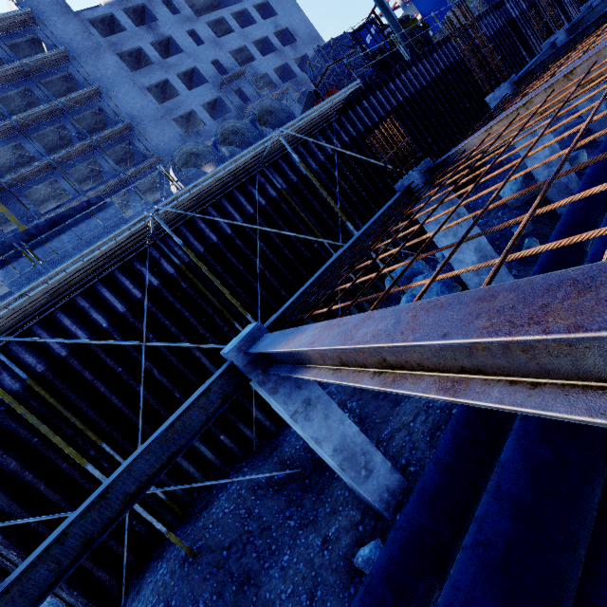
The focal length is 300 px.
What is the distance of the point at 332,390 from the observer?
27.2ft

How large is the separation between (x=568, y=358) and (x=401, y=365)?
0.86 metres

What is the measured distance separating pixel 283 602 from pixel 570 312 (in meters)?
6.24

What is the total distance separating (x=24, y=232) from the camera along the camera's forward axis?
10078 mm

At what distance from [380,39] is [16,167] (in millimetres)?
34695

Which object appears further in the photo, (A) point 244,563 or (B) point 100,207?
(B) point 100,207

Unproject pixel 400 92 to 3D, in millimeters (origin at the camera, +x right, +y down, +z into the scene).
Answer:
(4199, -9115, 13109)

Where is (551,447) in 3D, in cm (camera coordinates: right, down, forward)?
(209, 121, 256)

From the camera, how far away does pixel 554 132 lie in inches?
543

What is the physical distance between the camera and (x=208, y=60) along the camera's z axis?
118ft

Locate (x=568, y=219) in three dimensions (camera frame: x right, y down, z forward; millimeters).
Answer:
(5449, -1725, 6238)

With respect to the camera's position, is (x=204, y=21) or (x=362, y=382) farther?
(x=204, y=21)

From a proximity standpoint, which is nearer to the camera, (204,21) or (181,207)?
(181,207)

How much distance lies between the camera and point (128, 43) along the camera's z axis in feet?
106

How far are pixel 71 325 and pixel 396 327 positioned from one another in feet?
26.0

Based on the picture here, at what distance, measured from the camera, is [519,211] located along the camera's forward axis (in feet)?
32.7

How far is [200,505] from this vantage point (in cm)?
714

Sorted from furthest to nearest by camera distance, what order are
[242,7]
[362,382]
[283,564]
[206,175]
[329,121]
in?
[242,7] > [329,121] > [206,175] > [283,564] > [362,382]

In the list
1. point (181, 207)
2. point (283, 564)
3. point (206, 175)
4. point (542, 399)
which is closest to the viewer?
point (542, 399)

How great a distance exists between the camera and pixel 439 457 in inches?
156

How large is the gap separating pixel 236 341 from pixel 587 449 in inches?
146

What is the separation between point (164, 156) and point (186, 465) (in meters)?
33.5

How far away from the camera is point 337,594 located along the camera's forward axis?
14.9ft
